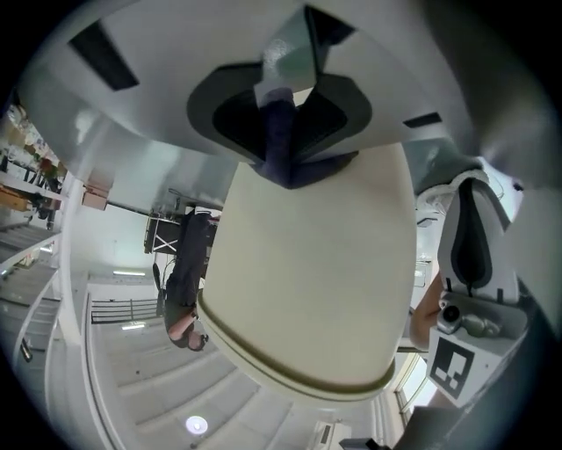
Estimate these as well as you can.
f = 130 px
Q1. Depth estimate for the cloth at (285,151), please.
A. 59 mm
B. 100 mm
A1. B. 100 mm

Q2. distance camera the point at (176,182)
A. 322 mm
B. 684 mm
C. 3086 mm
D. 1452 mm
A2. B. 684 mm

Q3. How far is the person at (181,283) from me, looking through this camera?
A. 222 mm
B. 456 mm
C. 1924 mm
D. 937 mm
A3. D. 937 mm

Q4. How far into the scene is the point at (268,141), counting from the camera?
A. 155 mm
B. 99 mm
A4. B. 99 mm

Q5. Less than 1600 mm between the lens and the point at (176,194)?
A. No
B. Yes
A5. B. Yes

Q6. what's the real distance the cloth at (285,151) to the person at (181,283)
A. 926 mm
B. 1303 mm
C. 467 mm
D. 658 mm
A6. B. 1303 mm

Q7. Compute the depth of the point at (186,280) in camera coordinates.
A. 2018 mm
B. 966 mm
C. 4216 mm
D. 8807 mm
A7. B. 966 mm

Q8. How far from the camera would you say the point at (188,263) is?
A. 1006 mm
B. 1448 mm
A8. A. 1006 mm

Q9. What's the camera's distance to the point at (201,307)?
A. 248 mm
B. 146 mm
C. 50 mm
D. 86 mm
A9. B. 146 mm

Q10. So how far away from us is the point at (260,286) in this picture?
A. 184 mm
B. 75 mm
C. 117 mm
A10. C. 117 mm

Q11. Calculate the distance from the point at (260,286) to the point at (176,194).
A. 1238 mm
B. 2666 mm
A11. A. 1238 mm

